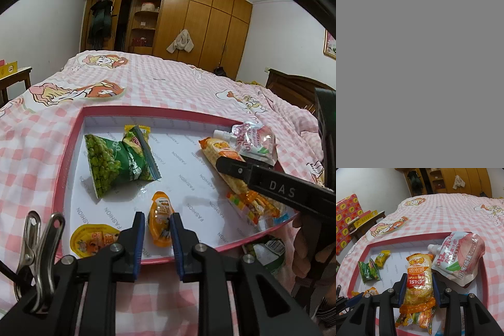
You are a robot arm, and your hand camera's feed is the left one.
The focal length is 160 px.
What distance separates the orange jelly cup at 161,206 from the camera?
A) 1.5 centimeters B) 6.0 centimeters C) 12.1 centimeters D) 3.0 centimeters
C
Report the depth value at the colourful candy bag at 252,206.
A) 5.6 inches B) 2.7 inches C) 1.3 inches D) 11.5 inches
A
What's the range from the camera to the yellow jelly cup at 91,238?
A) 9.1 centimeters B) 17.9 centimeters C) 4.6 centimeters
A
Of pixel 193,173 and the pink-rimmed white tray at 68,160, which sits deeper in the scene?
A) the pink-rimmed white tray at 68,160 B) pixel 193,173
B
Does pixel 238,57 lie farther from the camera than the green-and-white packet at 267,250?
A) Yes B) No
A
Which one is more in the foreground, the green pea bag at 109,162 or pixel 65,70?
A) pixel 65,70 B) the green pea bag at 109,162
B
